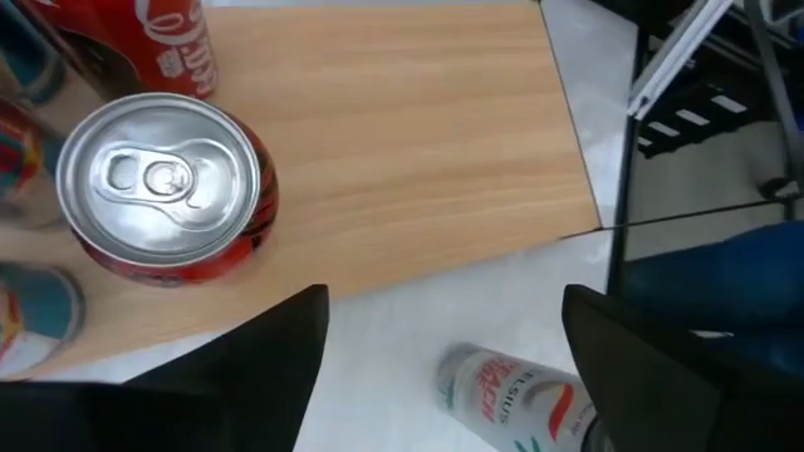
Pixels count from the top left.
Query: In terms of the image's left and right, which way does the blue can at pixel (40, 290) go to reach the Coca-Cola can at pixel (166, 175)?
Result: right
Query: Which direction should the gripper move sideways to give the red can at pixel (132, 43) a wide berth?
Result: right
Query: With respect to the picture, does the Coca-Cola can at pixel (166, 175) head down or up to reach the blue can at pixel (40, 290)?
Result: down
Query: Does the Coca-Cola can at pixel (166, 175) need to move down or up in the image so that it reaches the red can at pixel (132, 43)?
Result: up
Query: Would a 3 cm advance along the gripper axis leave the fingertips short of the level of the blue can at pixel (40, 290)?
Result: Yes
